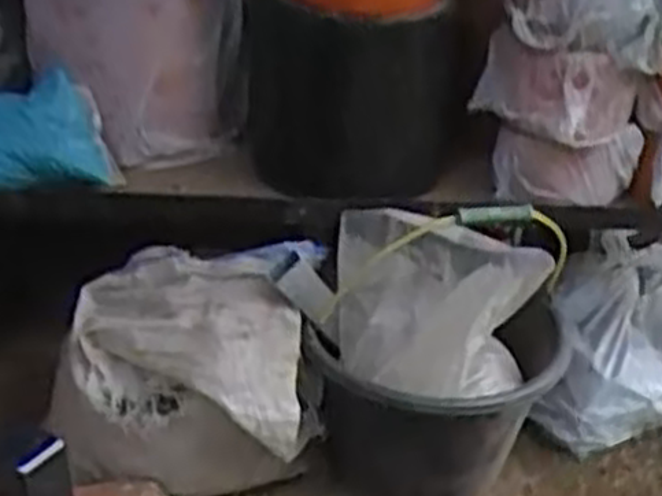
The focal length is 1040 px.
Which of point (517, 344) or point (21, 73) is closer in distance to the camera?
point (21, 73)

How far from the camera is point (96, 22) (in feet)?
3.267

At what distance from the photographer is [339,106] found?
114.4 centimetres

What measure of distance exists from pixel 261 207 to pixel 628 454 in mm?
570

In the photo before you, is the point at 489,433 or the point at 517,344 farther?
the point at 517,344

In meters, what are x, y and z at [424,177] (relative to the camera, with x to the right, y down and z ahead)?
(0.109, -0.082, 1.214)

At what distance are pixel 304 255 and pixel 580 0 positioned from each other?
36.5cm

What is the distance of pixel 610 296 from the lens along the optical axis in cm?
130.8

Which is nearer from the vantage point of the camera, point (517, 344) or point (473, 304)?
point (473, 304)

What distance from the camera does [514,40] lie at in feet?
3.528

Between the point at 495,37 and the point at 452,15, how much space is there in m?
0.050

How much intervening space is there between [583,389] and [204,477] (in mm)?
465

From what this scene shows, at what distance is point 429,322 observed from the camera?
1060 mm

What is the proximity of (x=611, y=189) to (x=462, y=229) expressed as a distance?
217mm

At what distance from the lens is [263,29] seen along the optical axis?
39.88 inches

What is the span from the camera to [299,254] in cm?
104.6

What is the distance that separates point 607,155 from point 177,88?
0.461m

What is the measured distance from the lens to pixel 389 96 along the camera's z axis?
1138 millimetres

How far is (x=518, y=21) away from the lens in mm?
1062

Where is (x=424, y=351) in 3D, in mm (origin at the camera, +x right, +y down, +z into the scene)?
(97, 107, 1076)

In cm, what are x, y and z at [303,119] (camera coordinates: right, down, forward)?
(-2.7, -13.8, 115.4)
